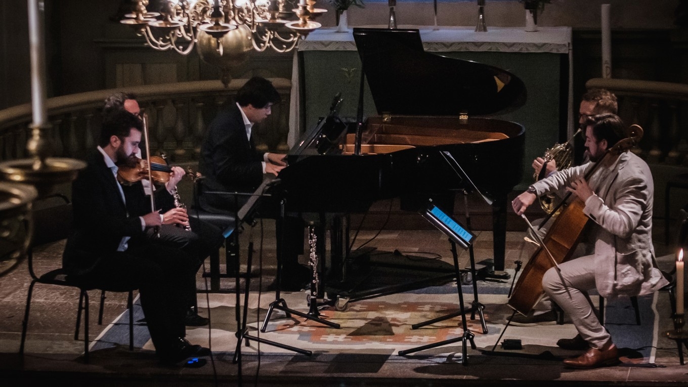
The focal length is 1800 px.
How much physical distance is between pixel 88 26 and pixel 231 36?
867cm

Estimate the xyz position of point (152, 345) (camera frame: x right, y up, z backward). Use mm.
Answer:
(-977, -772, -9141)

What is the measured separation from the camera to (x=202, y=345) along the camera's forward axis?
29.8 ft

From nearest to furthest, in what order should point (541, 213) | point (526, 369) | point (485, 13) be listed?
1. point (526, 369)
2. point (541, 213)
3. point (485, 13)

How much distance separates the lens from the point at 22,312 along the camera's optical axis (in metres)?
10.2

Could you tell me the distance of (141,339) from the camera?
9.31m

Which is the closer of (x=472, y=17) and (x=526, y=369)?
(x=526, y=369)

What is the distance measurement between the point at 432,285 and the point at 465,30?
517 cm

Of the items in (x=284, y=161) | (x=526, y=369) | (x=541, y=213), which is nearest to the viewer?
(x=526, y=369)

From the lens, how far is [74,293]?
1096 cm

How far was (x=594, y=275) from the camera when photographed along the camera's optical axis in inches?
320

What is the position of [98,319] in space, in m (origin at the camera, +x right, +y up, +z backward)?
(-1.35, -0.69, -9.86)

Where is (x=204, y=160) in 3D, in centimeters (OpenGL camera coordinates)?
(-81, 19, -1045)

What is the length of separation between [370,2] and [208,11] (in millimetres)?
8058

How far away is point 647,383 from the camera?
7.87 meters

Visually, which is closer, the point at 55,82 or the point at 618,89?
the point at 618,89

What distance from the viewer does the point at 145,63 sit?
16.7 m

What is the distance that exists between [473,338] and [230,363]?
132 cm

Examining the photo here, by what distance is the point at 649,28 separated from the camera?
1579 centimetres

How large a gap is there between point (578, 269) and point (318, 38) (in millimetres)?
6892

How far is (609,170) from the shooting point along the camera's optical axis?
8195 mm

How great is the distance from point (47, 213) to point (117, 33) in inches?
155

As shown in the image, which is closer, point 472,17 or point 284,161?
point 284,161
